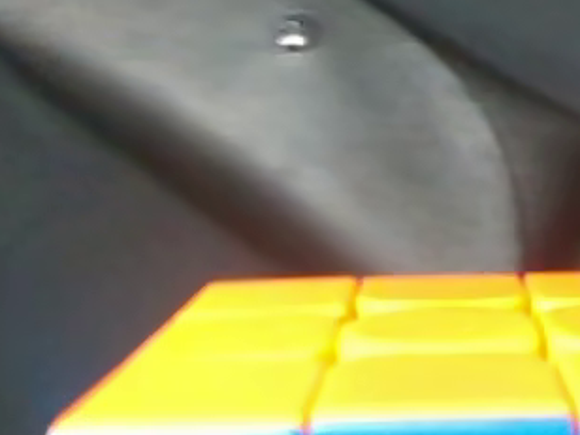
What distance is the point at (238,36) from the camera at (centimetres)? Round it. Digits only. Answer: 27
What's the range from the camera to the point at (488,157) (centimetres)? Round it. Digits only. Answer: 25
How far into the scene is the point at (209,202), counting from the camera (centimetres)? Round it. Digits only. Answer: 29
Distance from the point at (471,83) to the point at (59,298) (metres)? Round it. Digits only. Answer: 0.14
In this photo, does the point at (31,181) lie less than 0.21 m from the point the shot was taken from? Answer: No.
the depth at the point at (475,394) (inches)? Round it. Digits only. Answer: 3
